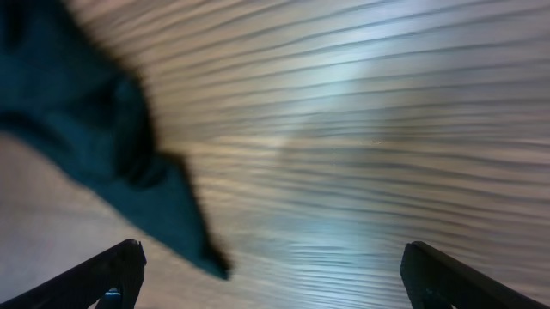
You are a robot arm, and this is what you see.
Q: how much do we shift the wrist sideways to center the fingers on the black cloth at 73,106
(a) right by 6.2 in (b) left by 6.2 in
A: b
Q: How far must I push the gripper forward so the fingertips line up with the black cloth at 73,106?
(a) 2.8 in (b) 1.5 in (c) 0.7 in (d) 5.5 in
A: d
